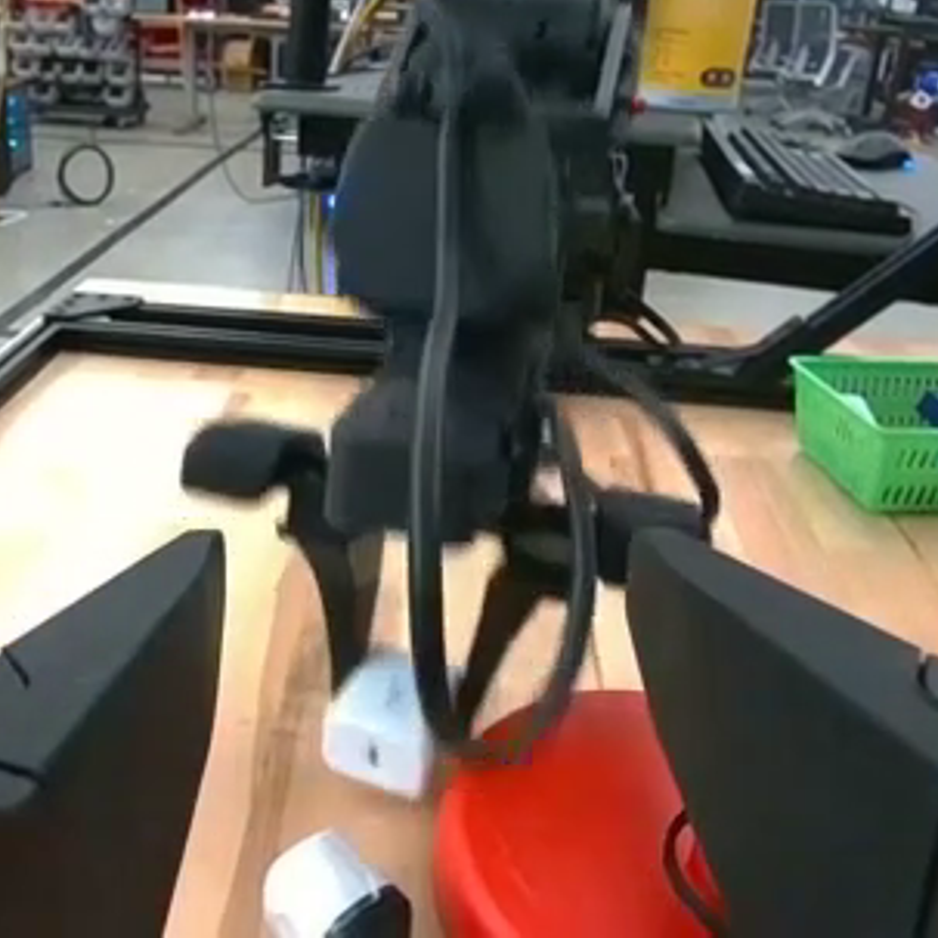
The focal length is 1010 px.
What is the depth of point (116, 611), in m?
0.082
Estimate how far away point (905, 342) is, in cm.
79.6
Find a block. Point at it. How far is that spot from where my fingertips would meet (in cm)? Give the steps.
Where the fingertips would meet: at (436, 565), depth ≈ 11.0 cm
Block: at (382, 732), depth ≈ 34.1 cm
Ahead = object depth - fingertip depth = 34.1 - 11.0 = 23.1 cm
Right of the fingertips ≈ 0.3 cm
Down from the fingertips ≈ 9.7 cm
Total distance = √(ahead² + right² + down²) = √(23.1² + 0.3² + 9.7²) = 25.1 cm
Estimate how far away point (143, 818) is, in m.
0.077
